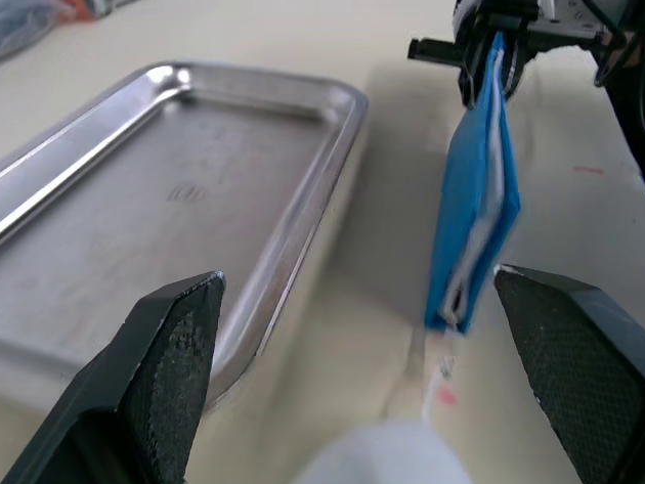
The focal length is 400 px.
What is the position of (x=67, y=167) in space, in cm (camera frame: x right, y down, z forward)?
(-17.9, -5.2, 28.0)

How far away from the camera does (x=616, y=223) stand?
0.26m

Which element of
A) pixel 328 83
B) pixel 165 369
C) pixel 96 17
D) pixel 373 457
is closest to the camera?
pixel 165 369

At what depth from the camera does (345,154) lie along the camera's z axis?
27.2cm

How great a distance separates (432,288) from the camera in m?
0.19

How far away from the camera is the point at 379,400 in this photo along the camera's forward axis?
17.3 cm

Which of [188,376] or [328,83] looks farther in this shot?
[328,83]

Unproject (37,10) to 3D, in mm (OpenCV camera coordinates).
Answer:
(-344, -280, 480)

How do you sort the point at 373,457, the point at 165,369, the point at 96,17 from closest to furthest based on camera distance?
the point at 165,369
the point at 373,457
the point at 96,17

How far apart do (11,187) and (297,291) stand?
0.643ft

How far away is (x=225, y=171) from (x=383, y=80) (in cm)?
19.4

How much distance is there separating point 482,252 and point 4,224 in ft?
0.88

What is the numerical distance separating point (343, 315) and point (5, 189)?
22.4 cm

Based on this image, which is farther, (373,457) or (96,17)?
(96,17)

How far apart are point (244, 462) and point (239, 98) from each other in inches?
11.98

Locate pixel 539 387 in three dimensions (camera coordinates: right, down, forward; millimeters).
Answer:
(46, 31, 84)

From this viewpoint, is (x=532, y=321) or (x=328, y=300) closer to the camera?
(x=532, y=321)

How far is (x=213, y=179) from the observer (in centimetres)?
28.4

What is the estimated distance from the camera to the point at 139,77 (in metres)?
0.34

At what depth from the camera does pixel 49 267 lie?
22.6 cm

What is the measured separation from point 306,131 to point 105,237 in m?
0.17

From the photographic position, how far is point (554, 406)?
0.08 m

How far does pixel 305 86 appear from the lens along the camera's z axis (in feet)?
1.13
